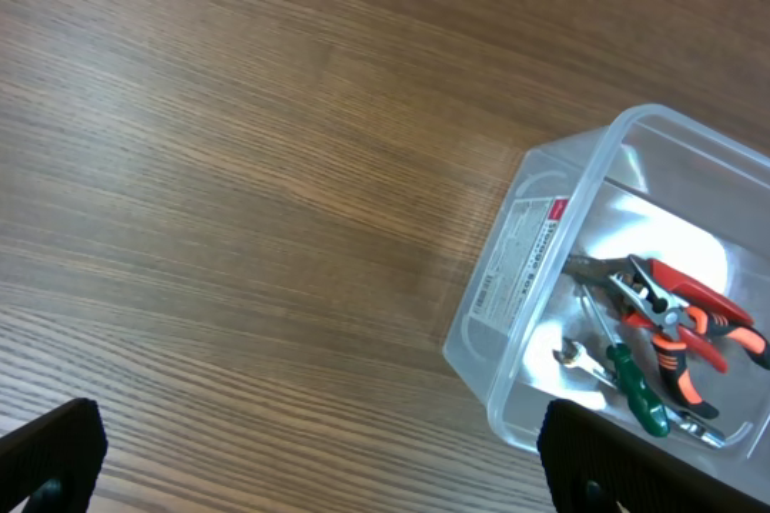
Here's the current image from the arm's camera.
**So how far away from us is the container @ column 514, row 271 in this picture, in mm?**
It's about 265 mm away.

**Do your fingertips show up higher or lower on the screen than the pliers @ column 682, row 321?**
In the picture, the fingertips appear lower than the pliers @ column 682, row 321.

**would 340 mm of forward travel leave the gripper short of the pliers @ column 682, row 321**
no

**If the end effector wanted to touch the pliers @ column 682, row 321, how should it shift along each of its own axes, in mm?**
Go 261 mm right, 117 mm down and 211 mm forward.

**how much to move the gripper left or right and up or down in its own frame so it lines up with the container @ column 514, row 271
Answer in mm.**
You'd move 108 mm right and 52 mm down.

